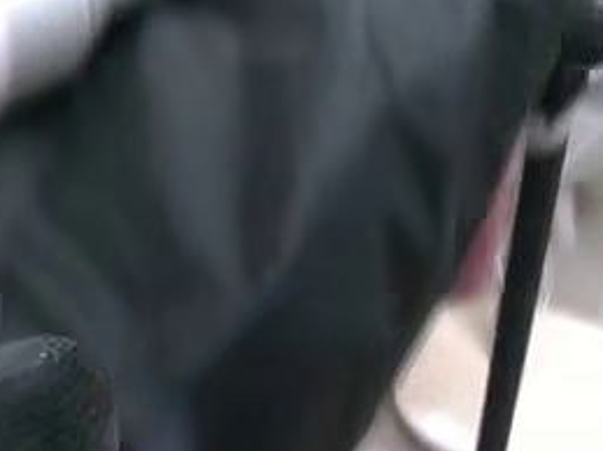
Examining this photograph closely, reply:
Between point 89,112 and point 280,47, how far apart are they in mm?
67

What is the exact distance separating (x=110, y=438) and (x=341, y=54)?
0.216 meters

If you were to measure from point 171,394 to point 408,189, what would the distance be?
120 millimetres

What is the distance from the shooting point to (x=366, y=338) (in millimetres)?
259

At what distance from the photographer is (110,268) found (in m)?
0.209

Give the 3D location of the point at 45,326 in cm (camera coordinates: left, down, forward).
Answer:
(5.1, 2.0, 19.0)

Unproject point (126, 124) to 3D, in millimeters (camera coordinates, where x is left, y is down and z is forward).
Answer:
(47, -27, 259)

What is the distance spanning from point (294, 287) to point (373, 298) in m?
0.038

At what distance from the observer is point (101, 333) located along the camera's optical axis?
193mm

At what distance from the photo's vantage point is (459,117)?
0.317 meters

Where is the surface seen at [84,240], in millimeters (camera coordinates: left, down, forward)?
(49, 4, 216)

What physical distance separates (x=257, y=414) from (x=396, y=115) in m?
0.116

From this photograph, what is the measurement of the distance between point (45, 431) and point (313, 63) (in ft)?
0.732

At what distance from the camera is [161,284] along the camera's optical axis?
208mm

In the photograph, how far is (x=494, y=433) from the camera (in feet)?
2.769

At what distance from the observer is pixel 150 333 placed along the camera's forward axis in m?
0.198

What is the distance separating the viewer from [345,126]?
274mm

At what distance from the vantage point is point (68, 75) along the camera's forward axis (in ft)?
0.935
